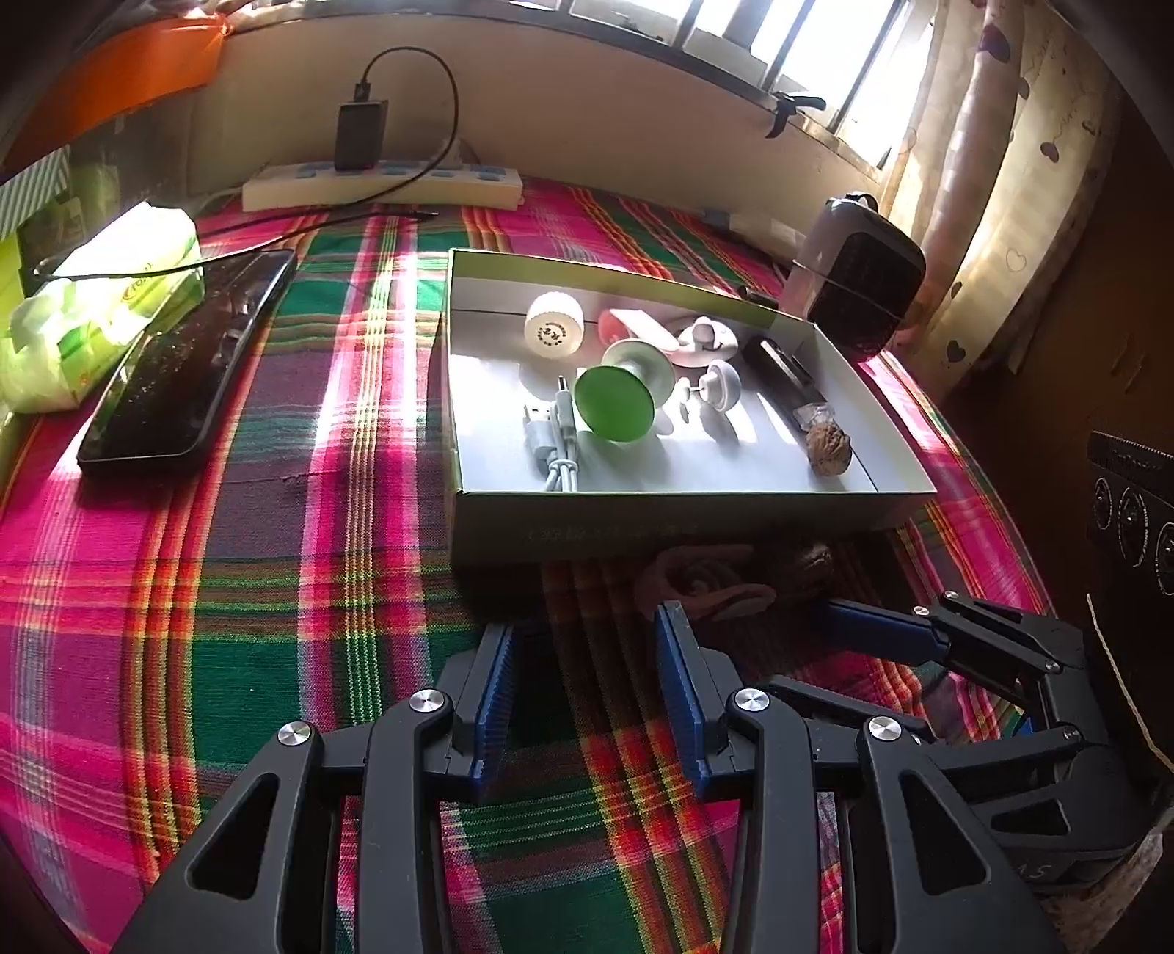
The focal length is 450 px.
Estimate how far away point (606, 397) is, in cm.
16.9
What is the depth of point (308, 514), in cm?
12.8
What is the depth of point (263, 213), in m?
0.25
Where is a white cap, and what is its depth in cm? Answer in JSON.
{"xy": [556, 316], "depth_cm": 18.7}
